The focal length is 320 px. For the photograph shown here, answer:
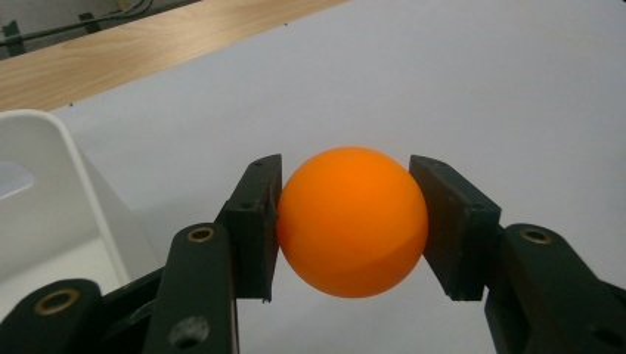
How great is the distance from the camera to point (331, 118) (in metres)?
0.271

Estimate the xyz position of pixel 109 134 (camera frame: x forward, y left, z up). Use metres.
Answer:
(0.249, 0.159, 0.033)

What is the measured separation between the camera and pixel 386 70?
304mm

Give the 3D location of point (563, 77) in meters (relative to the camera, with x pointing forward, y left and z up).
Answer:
(0.321, -0.253, 0.101)

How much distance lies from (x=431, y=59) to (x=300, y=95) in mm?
141

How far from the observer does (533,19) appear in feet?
1.193

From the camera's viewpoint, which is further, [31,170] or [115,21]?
[115,21]

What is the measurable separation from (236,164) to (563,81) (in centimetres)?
32.8

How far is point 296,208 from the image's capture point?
8.6 centimetres

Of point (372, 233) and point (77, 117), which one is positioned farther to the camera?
point (77, 117)

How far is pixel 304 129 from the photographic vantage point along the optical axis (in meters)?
0.264

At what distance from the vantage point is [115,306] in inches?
2.52

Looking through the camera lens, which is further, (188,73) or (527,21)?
(527,21)

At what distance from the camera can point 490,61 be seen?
12.76 inches

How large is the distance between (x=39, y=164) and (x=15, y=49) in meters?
1.561

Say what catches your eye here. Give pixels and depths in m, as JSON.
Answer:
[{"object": "white bin", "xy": [45, 199], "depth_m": 0.167}, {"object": "ball", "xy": [352, 221], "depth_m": 0.079}]

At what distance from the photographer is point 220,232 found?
0.238 feet
